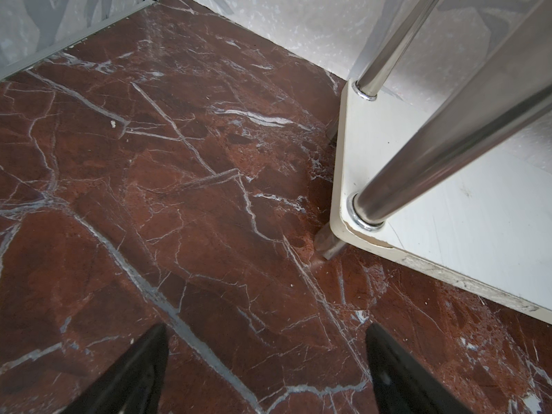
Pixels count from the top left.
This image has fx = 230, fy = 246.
- How much distance separates the camera from the spot at pixel column 403, row 149?
- approx. 5.2 inches
- Distance from the spot at pixel column 301, row 236 to the spot at pixel column 468, row 311?
- approx. 7.4 inches
- How far is the spot at pixel column 3, row 167 from me, looking through this camera?
- approx. 6.6 inches
- Estimate depth: the spot at pixel column 468, row 311.
- approx. 9.6 inches
- I'd like the distance from the camera to the spot at pixel column 262, row 225.
- approx. 8.4 inches
- Tell me the distance between the spot at pixel column 308, row 298 and the spot at pixel column 403, row 149.
- approx. 5.0 inches
- In the actual world, the spot at pixel column 3, row 167 is how far from the spot at pixel column 262, row 225?
- approx. 8.0 inches
- What's the camera depth reading for the spot at pixel column 301, row 236?
- approx. 8.7 inches
